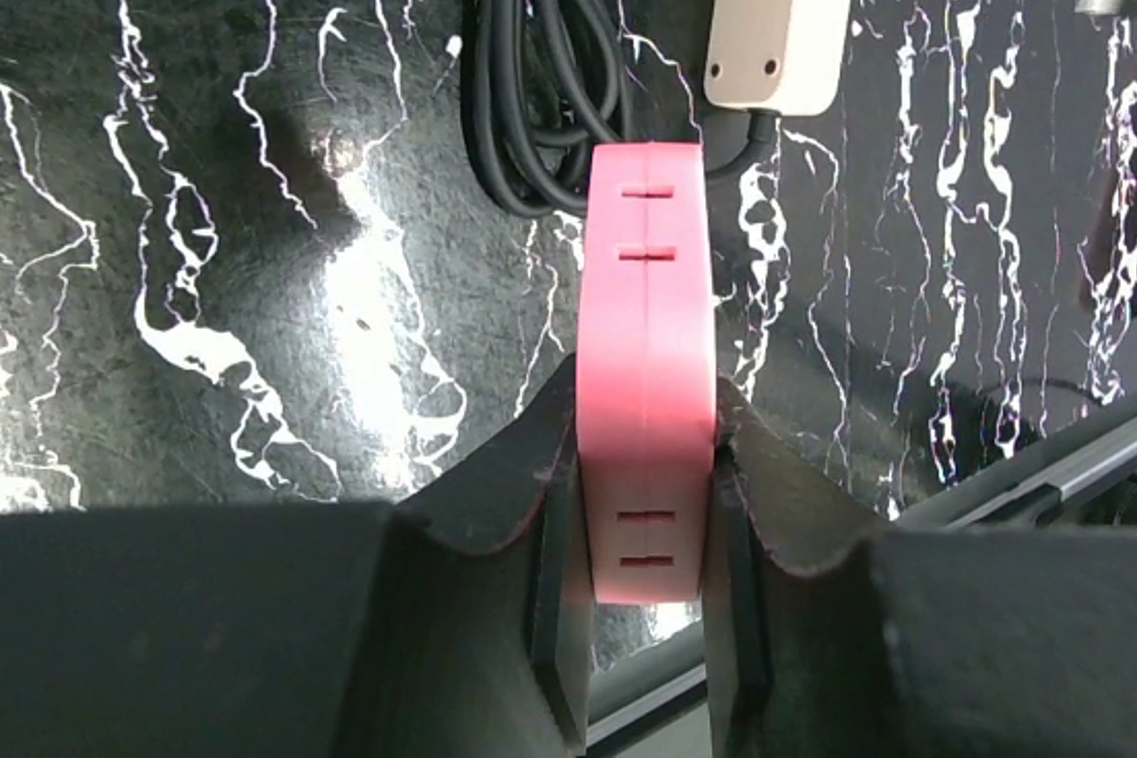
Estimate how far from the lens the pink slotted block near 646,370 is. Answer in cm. 10.5 cm from the camera.
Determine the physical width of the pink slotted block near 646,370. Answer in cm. I'd put it at 1.8 cm.
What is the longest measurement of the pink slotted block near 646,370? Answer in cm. Roughly 6.8 cm at its longest.
